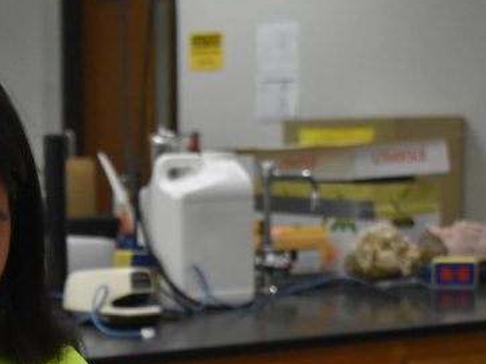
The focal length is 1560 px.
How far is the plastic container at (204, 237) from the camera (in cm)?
311.3
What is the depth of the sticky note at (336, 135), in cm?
471.1
